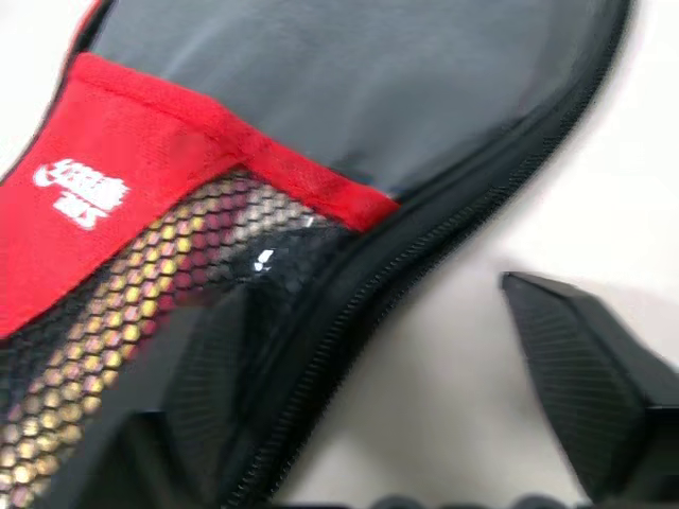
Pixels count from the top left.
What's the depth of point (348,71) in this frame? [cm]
12.3 cm
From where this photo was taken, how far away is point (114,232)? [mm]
113 mm
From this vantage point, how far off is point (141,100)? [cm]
13.0 cm
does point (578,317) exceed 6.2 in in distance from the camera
No
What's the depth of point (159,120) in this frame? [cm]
12.6 cm
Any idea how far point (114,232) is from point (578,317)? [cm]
11.2 cm
